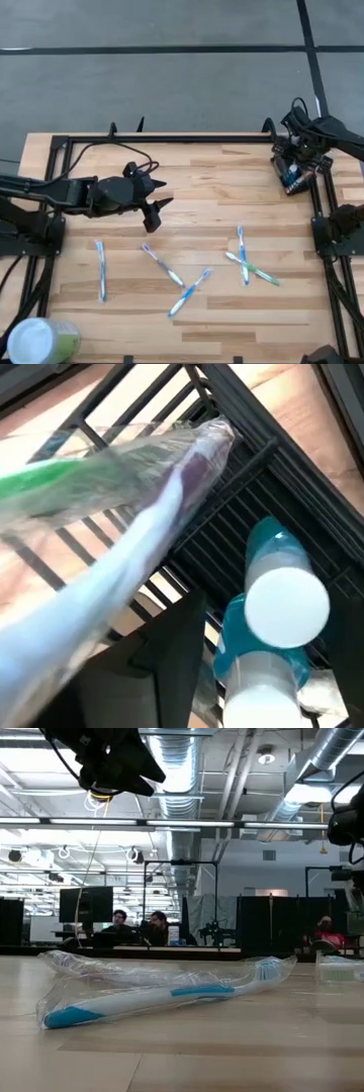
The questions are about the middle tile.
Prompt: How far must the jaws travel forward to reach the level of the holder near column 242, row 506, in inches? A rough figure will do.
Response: 3

